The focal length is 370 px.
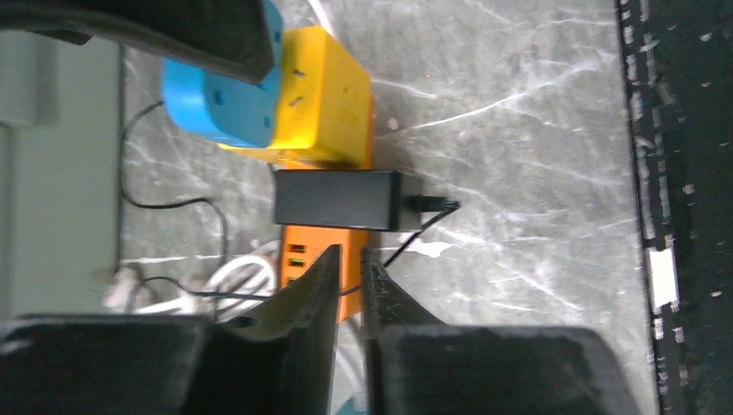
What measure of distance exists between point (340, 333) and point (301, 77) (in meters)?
0.18

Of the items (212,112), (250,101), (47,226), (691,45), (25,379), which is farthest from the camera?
(47,226)

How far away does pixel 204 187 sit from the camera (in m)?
0.32

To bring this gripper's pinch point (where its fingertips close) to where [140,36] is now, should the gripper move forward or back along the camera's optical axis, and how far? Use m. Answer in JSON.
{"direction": "back", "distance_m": 0.071}

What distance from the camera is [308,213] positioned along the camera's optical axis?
19.2cm

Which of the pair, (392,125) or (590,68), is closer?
(590,68)

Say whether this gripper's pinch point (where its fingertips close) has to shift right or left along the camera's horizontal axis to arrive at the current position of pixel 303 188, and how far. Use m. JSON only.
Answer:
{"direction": "left", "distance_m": 0.026}

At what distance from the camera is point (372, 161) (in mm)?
257

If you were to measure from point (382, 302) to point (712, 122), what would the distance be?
210mm

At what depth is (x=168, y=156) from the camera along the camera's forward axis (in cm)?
33.4

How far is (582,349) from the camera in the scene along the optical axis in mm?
33

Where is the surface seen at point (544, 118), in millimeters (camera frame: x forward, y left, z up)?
(218, -106, 54)

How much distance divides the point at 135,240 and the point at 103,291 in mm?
52

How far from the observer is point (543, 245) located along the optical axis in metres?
0.22

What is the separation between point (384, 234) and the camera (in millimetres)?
255

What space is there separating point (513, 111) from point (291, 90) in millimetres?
134

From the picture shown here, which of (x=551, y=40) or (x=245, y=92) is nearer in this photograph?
(x=245, y=92)

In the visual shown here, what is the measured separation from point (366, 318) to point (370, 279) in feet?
0.07

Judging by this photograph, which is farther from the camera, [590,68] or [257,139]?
[590,68]

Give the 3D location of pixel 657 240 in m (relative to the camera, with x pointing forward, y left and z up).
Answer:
(0.196, -0.155, -0.016)

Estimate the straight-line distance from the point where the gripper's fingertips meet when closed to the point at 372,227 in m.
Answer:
0.03

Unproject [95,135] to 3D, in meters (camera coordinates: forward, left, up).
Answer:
(0.329, 0.241, 0.066)

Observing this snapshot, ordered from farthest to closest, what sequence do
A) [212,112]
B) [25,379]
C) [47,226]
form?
1. [47,226]
2. [212,112]
3. [25,379]

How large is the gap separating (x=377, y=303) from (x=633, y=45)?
8.46 inches

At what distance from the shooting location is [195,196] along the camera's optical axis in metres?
0.32

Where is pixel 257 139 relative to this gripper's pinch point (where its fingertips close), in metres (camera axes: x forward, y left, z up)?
(0.013, 0.041, 0.048)

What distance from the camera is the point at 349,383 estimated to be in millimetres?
264
